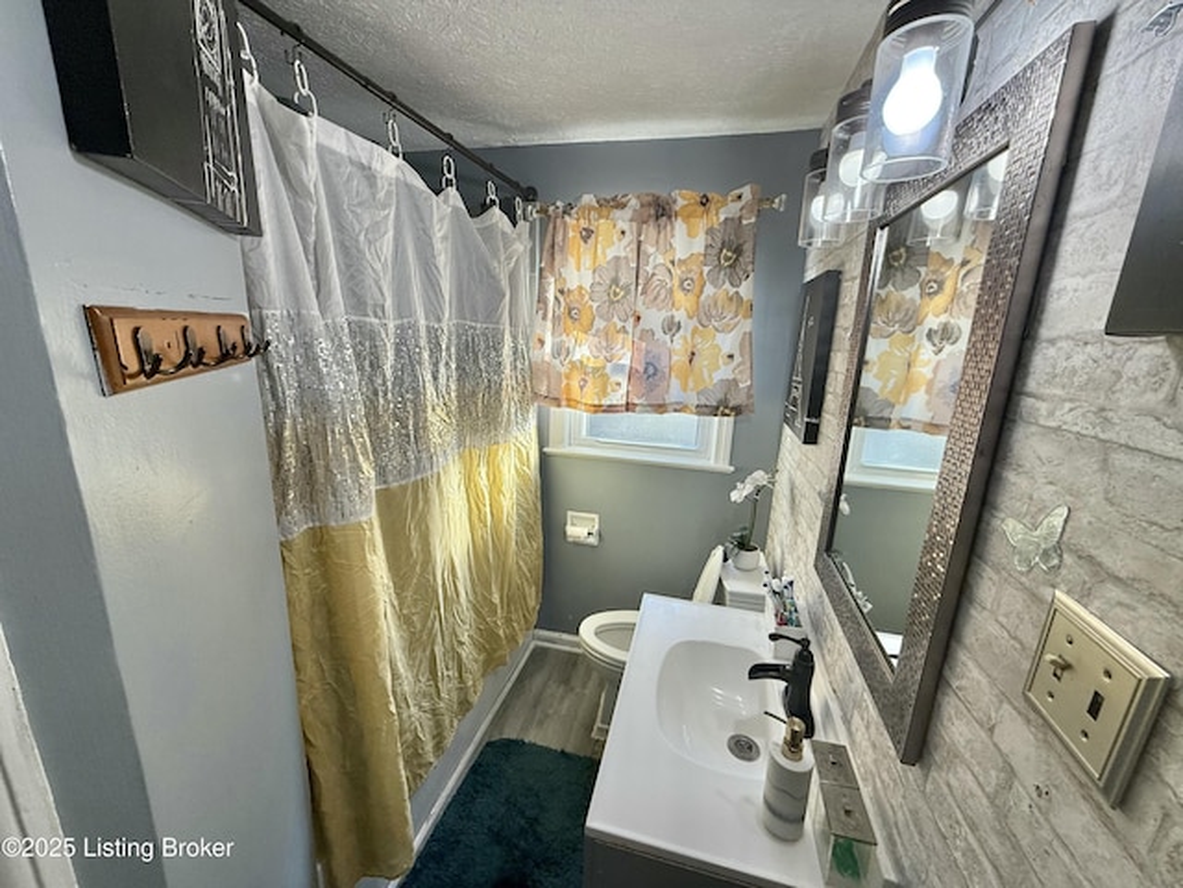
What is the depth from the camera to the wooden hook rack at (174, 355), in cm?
49.6
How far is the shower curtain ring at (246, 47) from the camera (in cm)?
78.7
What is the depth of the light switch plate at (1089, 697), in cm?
35.6
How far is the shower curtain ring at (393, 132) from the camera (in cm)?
114.3
